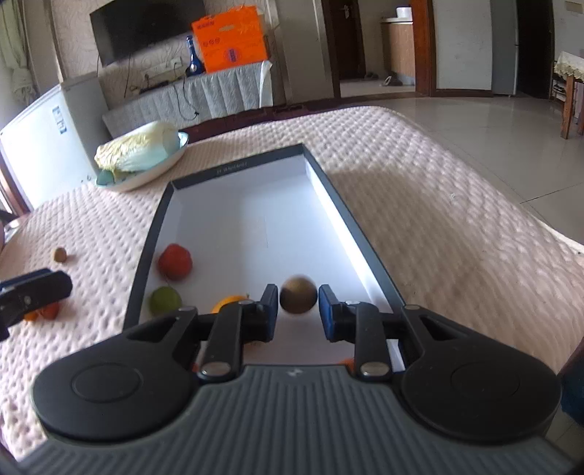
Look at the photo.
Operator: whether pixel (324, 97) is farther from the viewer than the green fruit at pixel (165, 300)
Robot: Yes.
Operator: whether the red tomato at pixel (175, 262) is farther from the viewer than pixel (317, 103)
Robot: No.
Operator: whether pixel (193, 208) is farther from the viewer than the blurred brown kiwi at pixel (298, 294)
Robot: Yes.
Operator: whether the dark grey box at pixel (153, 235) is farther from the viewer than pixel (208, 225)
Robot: No.
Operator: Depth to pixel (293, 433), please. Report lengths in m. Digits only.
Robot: 0.04
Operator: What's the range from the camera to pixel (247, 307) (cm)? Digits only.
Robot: 10
